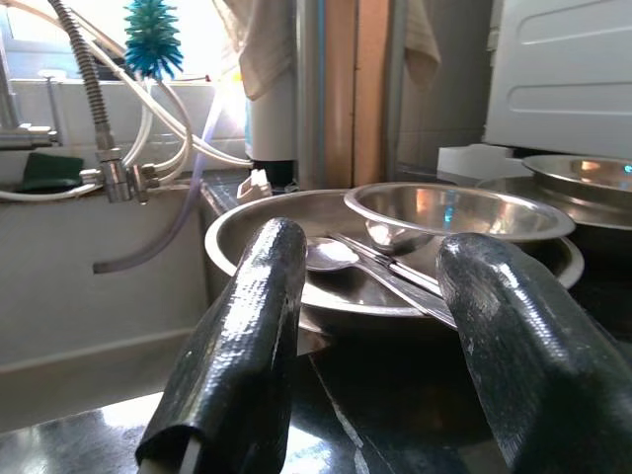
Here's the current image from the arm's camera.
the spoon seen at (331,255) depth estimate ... 239 mm
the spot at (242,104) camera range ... 583 mm
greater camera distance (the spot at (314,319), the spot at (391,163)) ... The spot at (391,163)
